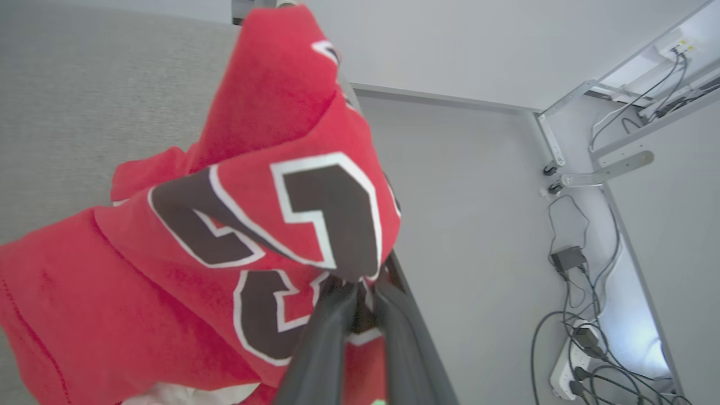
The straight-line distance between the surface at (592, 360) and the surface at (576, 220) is 31.3 in.
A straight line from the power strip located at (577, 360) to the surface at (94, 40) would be 78.9 in long.
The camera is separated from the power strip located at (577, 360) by 53.8 in.
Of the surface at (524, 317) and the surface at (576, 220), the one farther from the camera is the surface at (576, 220).
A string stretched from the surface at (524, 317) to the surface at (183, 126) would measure 62.1 in.
